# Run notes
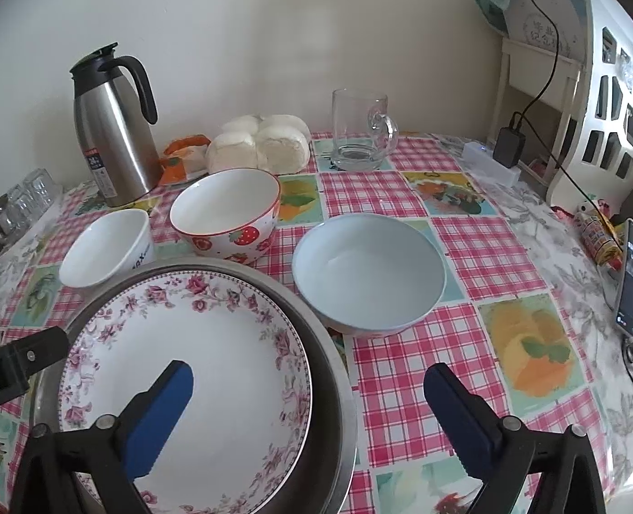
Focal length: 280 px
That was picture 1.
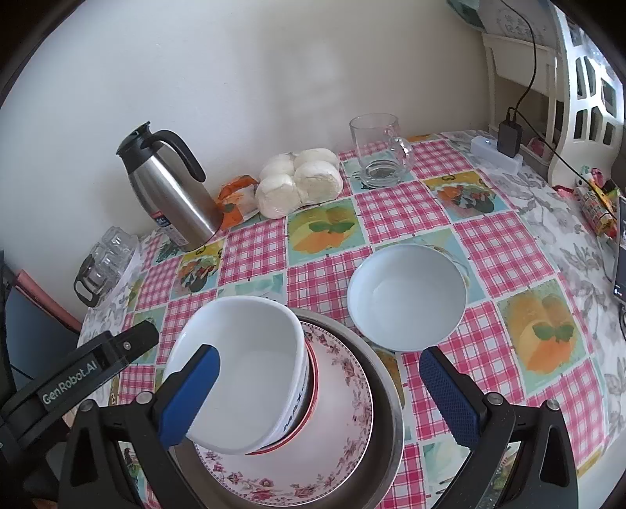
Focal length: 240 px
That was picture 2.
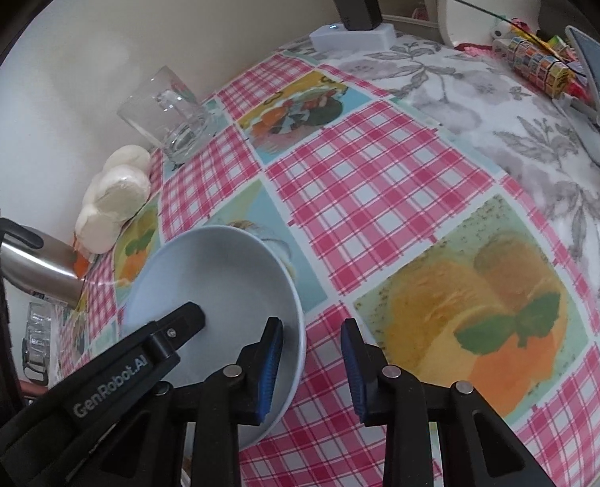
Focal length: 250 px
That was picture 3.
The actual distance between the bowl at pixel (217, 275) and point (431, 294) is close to 12.0 centimeters.
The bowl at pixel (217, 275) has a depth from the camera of 13.8 centimeters.
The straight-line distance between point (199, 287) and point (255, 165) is 11.9 centimeters.
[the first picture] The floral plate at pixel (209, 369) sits 17.1 centimeters from the camera.
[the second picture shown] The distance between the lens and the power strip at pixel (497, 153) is 32.4 centimeters.
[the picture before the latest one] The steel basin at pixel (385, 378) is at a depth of 17.1 centimeters.
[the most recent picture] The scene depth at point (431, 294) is 11.3 centimeters.
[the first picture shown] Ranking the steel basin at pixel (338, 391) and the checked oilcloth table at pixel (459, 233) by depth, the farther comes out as the checked oilcloth table.
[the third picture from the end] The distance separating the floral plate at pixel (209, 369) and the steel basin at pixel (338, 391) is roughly 9.4 centimeters.
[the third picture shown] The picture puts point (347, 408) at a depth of 10.7 centimeters.
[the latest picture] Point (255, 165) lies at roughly 20.6 centimeters from the camera.
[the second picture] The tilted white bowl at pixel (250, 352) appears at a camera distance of 18.1 centimeters.
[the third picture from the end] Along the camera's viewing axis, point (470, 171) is 41.6 centimeters out.
